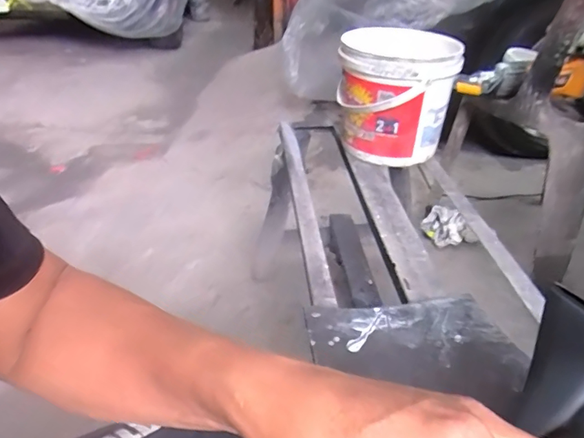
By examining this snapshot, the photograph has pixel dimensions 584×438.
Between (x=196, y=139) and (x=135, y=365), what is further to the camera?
(x=196, y=139)

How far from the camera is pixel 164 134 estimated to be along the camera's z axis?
7.117 ft

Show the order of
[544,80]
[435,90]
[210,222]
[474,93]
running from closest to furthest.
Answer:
[435,90], [544,80], [474,93], [210,222]

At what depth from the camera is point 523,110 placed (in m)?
0.886

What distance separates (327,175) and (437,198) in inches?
15.82

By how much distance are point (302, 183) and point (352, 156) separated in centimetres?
11.7

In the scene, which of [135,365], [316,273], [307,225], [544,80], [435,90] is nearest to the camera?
[135,365]

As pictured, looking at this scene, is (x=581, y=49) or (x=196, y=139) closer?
(x=581, y=49)

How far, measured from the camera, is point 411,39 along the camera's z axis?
79.8cm

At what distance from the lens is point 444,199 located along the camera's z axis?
127.8 centimetres

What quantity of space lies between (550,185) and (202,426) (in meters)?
0.852

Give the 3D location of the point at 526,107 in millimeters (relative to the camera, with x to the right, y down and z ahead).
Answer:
(466, -221, 887)

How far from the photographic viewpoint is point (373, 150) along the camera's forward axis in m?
0.785

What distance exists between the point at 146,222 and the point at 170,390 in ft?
4.019

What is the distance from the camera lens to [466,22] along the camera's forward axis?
4.594 ft

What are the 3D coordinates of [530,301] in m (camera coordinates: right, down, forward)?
(0.272, 0.094, 0.511)

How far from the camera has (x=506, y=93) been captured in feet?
3.097

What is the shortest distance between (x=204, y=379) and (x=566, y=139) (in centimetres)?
91.1

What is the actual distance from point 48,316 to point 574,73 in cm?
99.6

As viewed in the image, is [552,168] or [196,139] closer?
[552,168]

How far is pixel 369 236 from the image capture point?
1.074 meters

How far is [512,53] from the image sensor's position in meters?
1.032

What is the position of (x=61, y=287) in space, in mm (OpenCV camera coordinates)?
(-161, 48, 341)
